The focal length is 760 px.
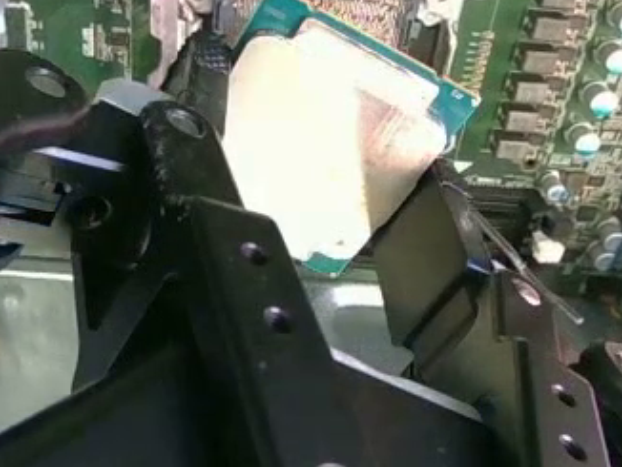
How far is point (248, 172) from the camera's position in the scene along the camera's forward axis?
0.14 m

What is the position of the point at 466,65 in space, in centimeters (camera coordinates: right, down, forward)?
(4.8, -5.2, 23.3)

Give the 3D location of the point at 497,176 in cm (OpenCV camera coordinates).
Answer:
(6.3, -2.0, 25.9)

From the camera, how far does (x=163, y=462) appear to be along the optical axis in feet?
0.22

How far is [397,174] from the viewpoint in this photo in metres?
0.15

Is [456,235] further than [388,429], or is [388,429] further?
[456,235]

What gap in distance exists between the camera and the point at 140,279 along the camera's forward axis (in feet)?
0.31

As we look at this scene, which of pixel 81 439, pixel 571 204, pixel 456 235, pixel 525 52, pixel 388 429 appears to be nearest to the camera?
pixel 81 439

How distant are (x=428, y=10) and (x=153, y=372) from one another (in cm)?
16.9

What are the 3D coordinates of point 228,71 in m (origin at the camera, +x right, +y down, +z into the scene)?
(-0.015, -0.028, 0.131)

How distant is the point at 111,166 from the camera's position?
101 mm

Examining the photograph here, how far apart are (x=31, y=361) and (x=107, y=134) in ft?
0.51

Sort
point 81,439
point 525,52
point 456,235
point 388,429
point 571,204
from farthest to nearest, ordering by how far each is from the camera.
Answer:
point 571,204 > point 525,52 > point 456,235 > point 388,429 > point 81,439

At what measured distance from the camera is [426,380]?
0.396 ft

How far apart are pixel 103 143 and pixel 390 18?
0.446 feet

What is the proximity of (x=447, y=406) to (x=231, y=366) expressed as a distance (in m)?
0.03

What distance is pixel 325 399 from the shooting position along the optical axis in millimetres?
72

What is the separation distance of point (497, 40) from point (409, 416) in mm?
167

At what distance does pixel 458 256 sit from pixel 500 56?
0.404ft

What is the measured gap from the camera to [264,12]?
12.8 cm

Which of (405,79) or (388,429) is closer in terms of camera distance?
(388,429)

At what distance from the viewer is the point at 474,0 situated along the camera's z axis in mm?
220

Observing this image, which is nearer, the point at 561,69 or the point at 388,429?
the point at 388,429
